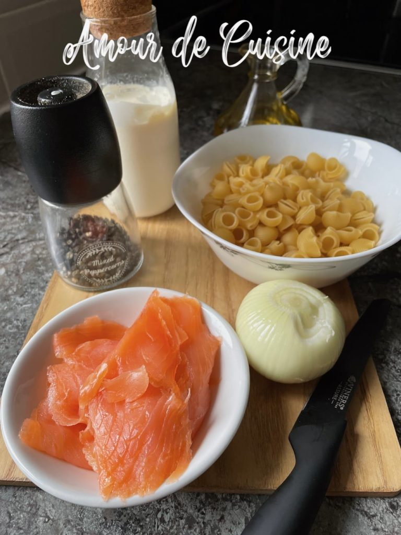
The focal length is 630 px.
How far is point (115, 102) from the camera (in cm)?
50.5
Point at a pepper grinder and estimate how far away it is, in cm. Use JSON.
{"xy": [76, 179], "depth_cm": 44.3}
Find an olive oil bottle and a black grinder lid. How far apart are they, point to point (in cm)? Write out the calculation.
Olive oil bottle: pixel (263, 95), depth ~ 61.6 cm
Black grinder lid: pixel (66, 138), depth ~ 42.4 cm
Difference in the image plane ~ 17.2 cm
Depth difference = 61.6 - 42.4 = 19.2 cm
Straight-line distance = sqrt(difference in the image plane**2 + depth difference**2) = sqrt(17.2**2 + 19.2**2) = 25.8 cm
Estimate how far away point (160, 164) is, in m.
0.55
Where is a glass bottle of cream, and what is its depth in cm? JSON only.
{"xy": [139, 107], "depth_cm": 51.2}
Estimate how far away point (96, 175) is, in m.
0.45
